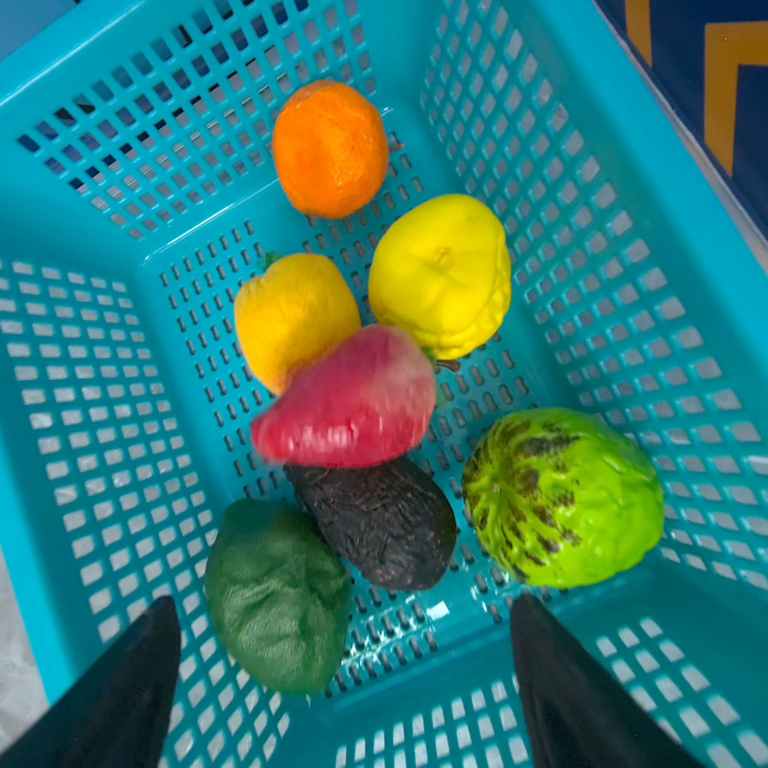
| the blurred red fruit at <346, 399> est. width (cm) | 4.1 |
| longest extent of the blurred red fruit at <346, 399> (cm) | 6.7 |
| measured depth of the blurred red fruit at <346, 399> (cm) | 14.3 |
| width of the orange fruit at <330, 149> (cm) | 5.7 |
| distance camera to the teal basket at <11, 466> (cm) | 16.4 |
